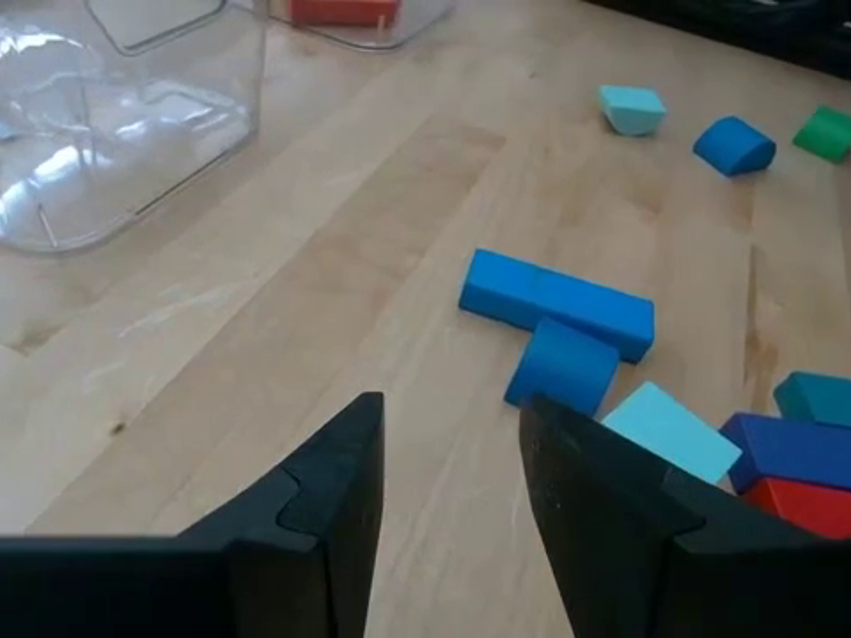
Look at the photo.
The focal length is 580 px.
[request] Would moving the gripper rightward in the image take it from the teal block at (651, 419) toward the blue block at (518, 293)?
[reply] no
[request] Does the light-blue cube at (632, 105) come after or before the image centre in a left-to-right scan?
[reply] after
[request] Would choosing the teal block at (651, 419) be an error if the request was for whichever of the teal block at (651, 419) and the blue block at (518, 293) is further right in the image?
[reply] no
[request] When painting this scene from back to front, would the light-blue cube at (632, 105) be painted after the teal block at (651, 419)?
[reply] no
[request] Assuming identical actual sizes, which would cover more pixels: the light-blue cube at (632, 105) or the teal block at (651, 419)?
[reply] the teal block
